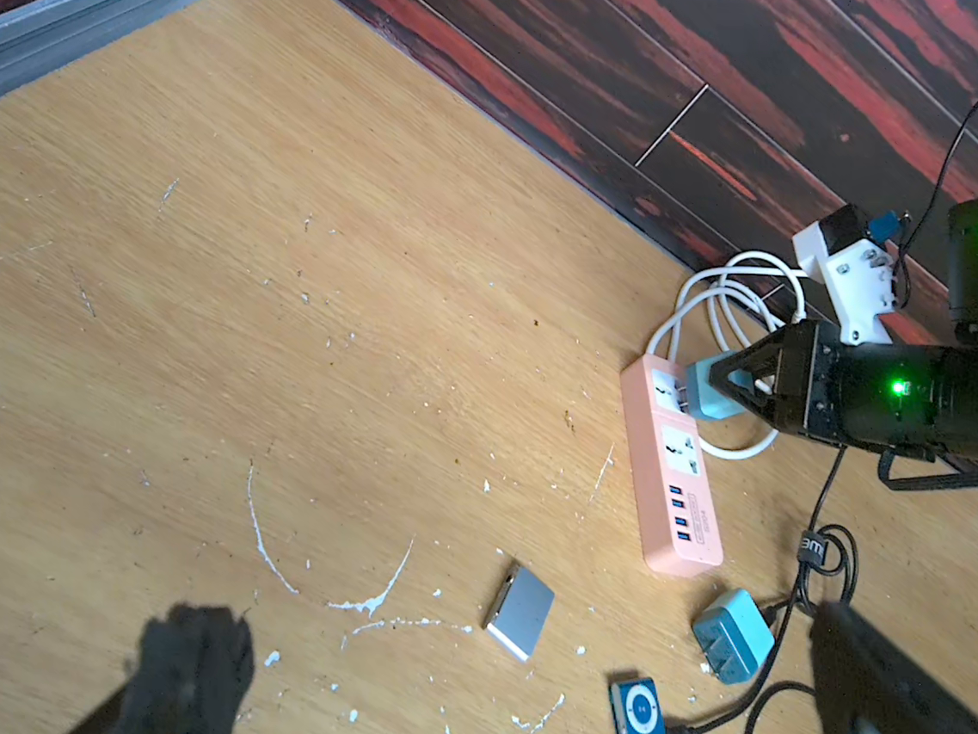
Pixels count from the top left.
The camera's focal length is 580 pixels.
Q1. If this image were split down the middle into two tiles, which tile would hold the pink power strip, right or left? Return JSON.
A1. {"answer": "right"}

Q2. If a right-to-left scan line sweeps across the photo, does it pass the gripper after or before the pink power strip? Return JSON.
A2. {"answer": "after"}

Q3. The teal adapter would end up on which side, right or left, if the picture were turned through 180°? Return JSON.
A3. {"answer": "left"}

